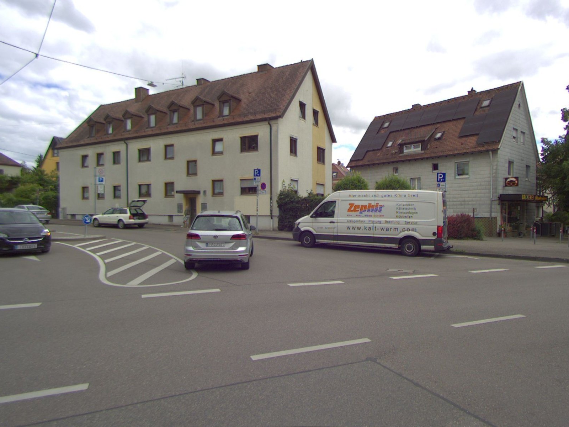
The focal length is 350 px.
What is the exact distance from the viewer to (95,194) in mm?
31971

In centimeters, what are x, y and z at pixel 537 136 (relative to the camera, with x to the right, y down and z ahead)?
(2118, -622, 2792)

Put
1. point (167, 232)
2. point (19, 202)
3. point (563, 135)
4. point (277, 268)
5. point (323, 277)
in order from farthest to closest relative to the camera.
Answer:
point (19, 202) > point (563, 135) > point (167, 232) > point (277, 268) > point (323, 277)

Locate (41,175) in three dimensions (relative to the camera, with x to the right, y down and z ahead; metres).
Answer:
(-33.41, -5.03, 50.91)

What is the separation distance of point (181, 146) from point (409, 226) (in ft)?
62.1

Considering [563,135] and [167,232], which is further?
[563,135]

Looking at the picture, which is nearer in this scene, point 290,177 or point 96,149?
point 290,177

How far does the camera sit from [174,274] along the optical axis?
8673mm

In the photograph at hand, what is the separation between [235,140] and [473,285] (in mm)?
19172

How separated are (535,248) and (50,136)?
67.5 meters

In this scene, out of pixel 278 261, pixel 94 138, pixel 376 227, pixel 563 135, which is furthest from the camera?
pixel 94 138

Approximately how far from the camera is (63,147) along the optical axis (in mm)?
34111

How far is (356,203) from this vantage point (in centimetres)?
1447

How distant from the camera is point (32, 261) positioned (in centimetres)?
1041

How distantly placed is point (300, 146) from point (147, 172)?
1242cm

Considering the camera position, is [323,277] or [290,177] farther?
[290,177]

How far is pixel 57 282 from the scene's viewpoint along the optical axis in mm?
7642

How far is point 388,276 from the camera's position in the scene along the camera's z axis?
8.61 meters

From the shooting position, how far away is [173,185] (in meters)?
27.1

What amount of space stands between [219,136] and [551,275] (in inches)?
821

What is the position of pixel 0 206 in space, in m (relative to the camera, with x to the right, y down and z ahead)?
(-32.16, -0.79, 42.14)

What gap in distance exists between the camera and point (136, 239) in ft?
53.8

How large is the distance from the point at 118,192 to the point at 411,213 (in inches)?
1003
